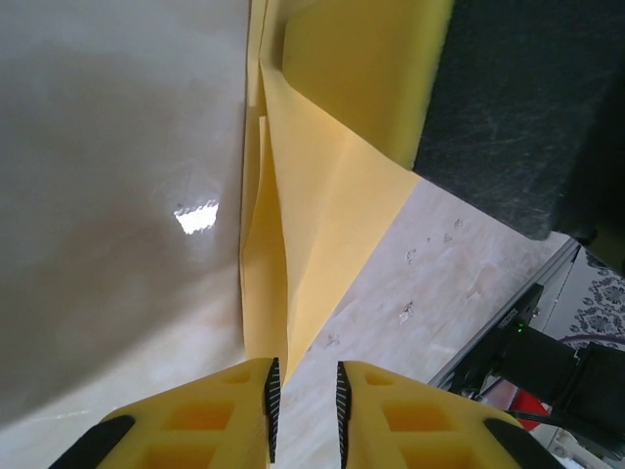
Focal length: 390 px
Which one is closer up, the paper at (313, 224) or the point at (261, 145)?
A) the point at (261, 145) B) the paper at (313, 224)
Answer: A)
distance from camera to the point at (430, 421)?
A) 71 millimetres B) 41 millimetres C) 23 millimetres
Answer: A)
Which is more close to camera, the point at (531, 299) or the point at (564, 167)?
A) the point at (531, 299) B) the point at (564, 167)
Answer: B)
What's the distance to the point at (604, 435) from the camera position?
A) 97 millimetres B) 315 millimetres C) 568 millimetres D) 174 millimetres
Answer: B)
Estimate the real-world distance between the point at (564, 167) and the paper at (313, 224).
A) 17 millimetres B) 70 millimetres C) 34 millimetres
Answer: B)
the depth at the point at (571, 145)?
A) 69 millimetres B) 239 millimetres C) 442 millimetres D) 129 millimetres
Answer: A)
